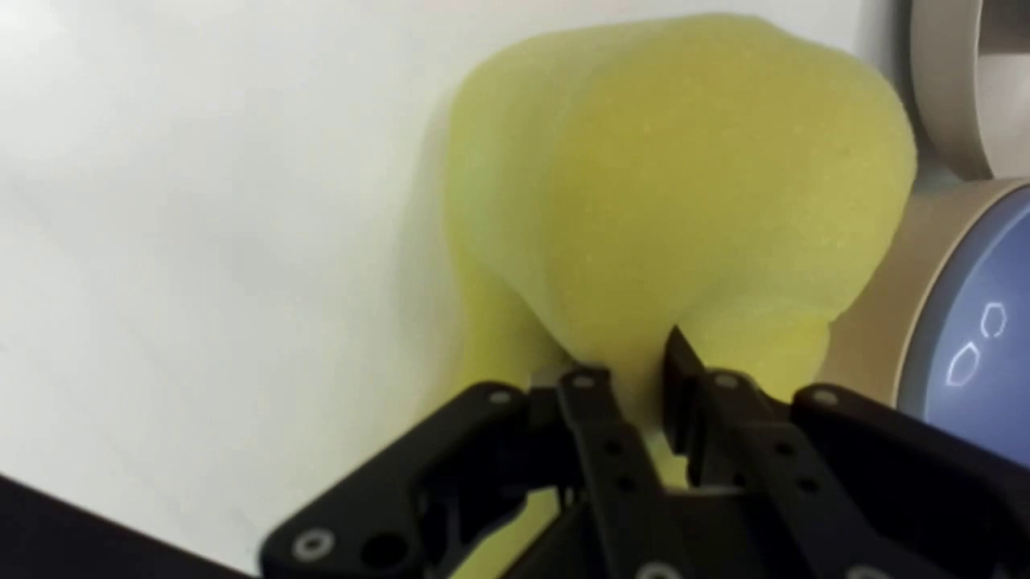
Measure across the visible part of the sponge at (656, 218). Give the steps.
Real span ≈ 12.0 cm
Endpoints: (448, 150), (863, 286)
Span in pixels = √((863 − 448)² + (286 − 150)²) = 437 px
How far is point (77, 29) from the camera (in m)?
0.146
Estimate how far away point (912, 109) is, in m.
0.307
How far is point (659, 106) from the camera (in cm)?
12.0
